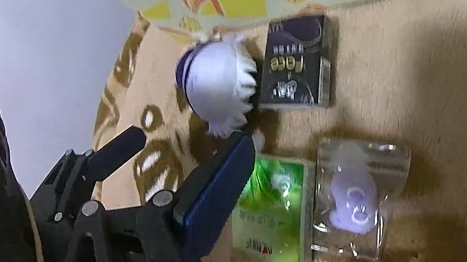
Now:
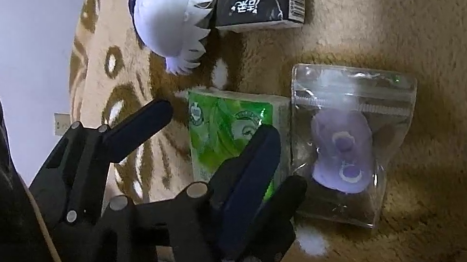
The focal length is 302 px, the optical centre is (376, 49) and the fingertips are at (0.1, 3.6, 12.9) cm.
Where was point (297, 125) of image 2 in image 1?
[320, 182]
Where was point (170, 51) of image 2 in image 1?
[217, 119]
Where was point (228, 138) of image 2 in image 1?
[268, 187]
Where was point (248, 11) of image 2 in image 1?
[286, 96]
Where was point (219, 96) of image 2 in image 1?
[261, 157]
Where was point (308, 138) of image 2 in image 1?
[328, 192]
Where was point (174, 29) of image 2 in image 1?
[222, 102]
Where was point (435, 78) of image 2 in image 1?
[425, 149]
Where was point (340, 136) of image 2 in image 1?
[353, 191]
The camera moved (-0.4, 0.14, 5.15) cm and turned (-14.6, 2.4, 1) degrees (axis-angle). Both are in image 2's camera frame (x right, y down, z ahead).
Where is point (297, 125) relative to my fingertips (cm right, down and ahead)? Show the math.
Same point in image 1: (320, 182)
Lens distortion: too large to triangulate
Depth ≈ 14.0 cm
Right of the camera ≈ -3.8 cm
Down from the camera ≈ 3.7 cm
From the fingertips = (right, down, depth) − fingertips = (-3.8, 3.7, 14.0) − (0.1, 3.6, 12.9) = (-3.9, 0.1, 1.1) cm
Would the fingertips close on that exact spot? maybe
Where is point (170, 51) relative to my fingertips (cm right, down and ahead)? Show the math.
Same point in image 1: (217, 119)
Lens distortion: too large to triangulate
Depth ≈ 15.2 cm
Right of the camera ≈ -12.5 cm
Down from the camera ≈ 0.1 cm
From the fingertips = (right, down, depth) − fingertips = (-12.5, 0.1, 15.2) − (0.1, 3.6, 12.9) = (-12.6, -3.5, 2.3) cm
Would the fingertips close on that exact spot? no
